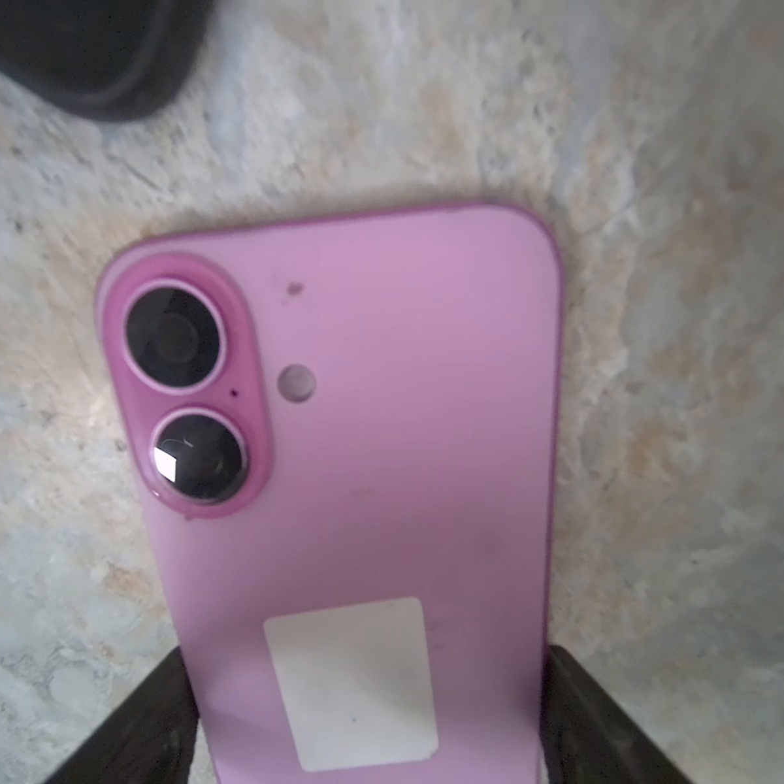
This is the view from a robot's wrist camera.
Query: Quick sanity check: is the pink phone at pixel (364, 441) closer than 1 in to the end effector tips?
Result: nope
